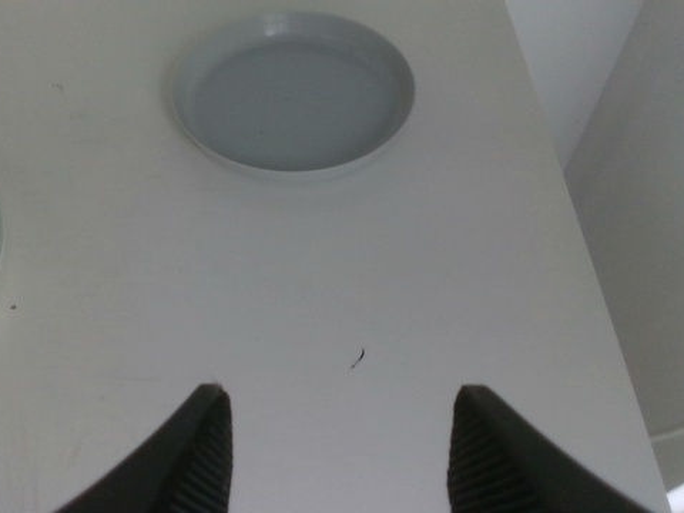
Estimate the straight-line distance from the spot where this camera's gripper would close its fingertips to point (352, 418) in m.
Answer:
0.247

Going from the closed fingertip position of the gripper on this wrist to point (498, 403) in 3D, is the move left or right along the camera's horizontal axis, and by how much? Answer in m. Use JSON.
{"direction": "right", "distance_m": 0.026}

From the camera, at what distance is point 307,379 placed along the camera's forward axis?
0.371 m

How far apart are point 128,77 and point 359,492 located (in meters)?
0.374

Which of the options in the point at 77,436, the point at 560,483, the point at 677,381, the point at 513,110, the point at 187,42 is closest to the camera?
the point at 560,483

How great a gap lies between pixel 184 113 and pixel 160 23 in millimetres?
133

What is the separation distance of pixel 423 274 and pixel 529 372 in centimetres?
8.7

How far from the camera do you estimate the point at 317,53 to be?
0.547m

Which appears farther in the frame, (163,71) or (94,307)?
(163,71)

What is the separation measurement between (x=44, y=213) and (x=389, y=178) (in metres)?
0.243

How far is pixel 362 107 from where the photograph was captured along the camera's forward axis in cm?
50.9

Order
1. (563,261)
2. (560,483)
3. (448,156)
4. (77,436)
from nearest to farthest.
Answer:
(560,483) < (77,436) < (563,261) < (448,156)

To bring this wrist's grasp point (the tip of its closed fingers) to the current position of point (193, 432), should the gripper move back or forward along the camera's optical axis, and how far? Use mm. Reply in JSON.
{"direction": "back", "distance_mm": 26}

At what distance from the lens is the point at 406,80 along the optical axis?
50.8 cm

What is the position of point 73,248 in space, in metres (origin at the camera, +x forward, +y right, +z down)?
(0.416, -0.177, -0.005)

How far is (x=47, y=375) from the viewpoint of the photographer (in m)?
0.363

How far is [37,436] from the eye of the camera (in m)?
0.341

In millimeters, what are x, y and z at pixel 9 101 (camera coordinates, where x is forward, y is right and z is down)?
(495, -262, -122)

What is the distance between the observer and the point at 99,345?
1.234 feet

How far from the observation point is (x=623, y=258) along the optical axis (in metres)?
0.713

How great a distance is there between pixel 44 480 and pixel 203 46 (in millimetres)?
349

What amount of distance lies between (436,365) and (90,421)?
199 mm

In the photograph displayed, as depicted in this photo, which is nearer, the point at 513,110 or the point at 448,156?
the point at 448,156

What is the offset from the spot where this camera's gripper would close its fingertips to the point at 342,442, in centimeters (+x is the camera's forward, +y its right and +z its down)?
(23.1, 0.1, 6.8)

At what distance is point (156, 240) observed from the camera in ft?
1.391

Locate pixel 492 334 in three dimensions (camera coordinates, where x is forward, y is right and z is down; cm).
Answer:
(39.6, 9.0, 4.7)

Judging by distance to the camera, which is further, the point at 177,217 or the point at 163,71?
the point at 163,71
